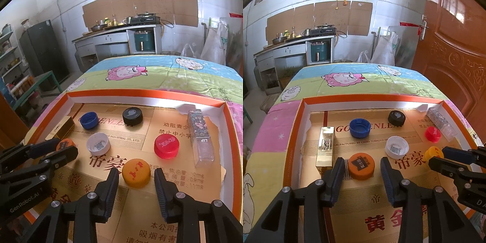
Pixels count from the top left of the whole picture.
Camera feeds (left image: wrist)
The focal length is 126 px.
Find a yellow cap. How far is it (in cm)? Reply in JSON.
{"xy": [136, 175], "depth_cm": 12.1}
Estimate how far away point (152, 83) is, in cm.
25.3
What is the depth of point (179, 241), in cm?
4.5
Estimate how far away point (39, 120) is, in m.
0.238
